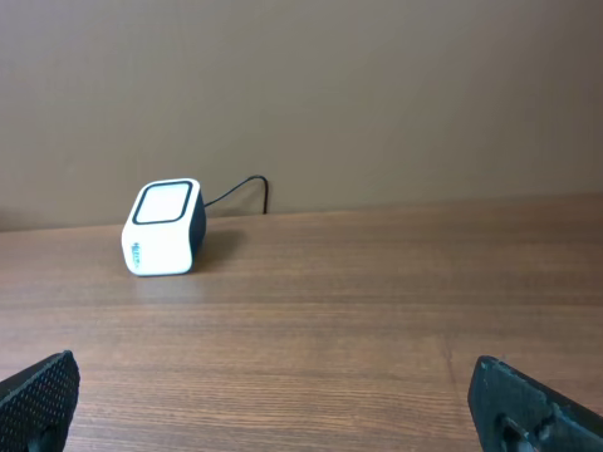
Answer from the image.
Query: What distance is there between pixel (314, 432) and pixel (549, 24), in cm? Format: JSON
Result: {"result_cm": 52.9}
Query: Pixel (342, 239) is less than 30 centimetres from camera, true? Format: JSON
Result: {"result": false}
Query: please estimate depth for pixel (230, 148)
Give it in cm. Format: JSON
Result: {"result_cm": 60.8}
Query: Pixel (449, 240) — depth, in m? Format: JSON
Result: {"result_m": 0.515}
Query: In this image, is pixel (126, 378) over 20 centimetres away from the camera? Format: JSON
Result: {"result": true}
